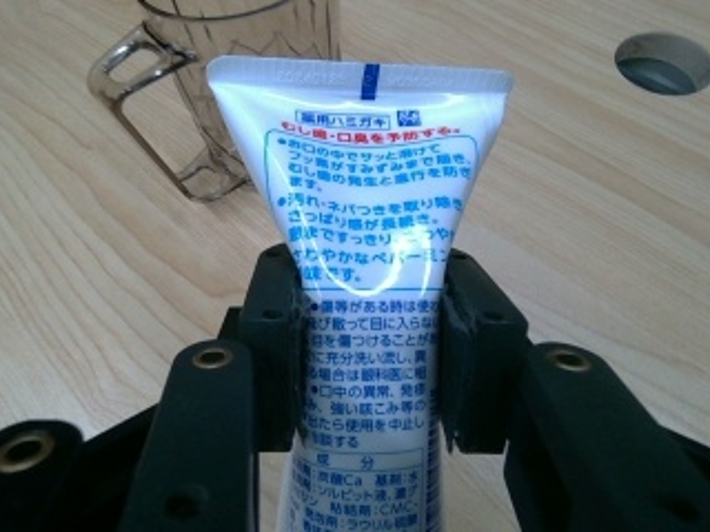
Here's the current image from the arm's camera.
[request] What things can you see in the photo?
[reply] I can see a toothpaste tube, a see-through mug, a black gripper and a wood-grain surface with a round hole.
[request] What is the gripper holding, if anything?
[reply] A white toothpaste tube
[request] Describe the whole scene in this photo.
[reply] A black gripper holds a white tube with blue and red Japanese text above a light wood-grain surface. Behind it stands a transparent, brownish mug with a handle. There is a round hole in the surface at the upper right.
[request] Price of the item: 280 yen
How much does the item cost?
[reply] The item costs 280 yen.
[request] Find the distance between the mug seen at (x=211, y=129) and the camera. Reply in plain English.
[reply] 206 millimetres from the camera.
